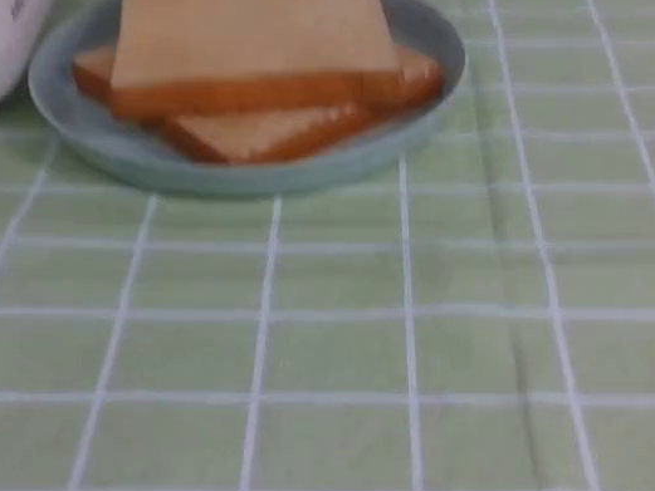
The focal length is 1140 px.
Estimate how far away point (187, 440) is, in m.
0.333
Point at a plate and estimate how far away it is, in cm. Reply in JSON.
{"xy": [120, 148], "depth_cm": 46.7}
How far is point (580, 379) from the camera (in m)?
0.347
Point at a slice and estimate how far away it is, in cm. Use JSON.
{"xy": [249, 35], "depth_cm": 48.3}
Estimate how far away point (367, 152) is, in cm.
44.1
